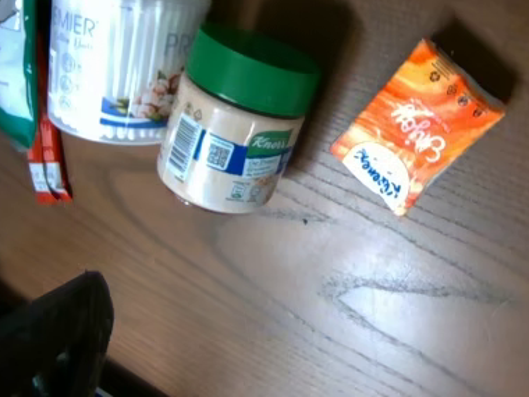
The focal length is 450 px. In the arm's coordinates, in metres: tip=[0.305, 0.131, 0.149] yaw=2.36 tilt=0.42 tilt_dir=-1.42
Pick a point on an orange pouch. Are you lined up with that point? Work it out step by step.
Orange pouch: pixel (430, 112)
Going straight down, the gripper lands at: (423, 173)
Gap right in the image ≈ 0.002 m
Gap up in the image ≈ 0.029 m
Image right, in the arm's axes = (cos(yaw), sin(yaw)) = (cos(2.36), sin(2.36)) = (-0.710, 0.704)
Image up, in the arm's axes = (-sin(yaw), cos(yaw)) = (-0.704, -0.710)
Move = gap right × image right + gap up × image up = 0.002 × (-0.710, 0.704) + 0.029 × (-0.704, -0.710) = (-0.022, -0.019) m
Goal = tip + move = (0.305, 0.131) + (-0.022, -0.019) = (0.283, 0.112) m
Length of the move = √((-0.022)² + (-0.019)²) = 0.029 m
Lined up (within 0.02 m)? 0.029 ≥ 0.02, so no
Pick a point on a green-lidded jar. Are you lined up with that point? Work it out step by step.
Green-lidded jar: pixel (247, 85)
Going straight down, the gripper lands at: (423, 173)
Gap right in the image ≈ -0.076 m
Gap up in the image ≈ 0.041 m
Image right, in the arm's axes = (cos(yaw), sin(yaw)) = (cos(2.36), sin(2.36)) = (-0.710, 0.704)
Image up, in the arm's axes = (-sin(yaw), cos(yaw)) = (-0.704, -0.710)
Move = gap right × image right + gap up × image up = -0.076 × (-0.710, 0.704) + 0.041 × (-0.704, -0.710) = (0.025, -0.083) m
Goal = tip + move = (0.305, 0.131) + (0.025, -0.083) = (0.330, 0.048) m
Length of the move = √(0.025² + (-0.083)²) = 0.087 m
Lined up (within 0.02 m)? 0.087 ≥ 0.02, so no
